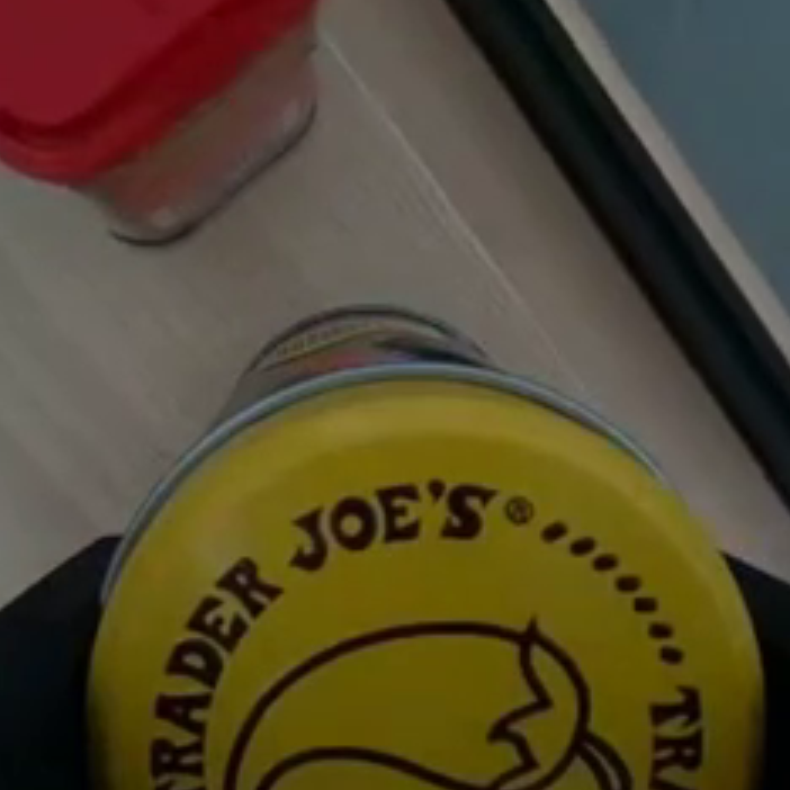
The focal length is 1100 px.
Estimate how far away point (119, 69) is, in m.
0.12
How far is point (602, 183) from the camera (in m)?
0.31
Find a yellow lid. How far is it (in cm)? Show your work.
Location: (430, 680)
Opposite edges: (92, 683), (761, 683)
Size in pixels = 761 - 92 = 669 px
Real size ≈ 4.6 cm
Distance = focal length · real size / size in pixels = 1100 · 4.6 / 669 = 7.6 cm
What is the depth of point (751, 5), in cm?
111.4
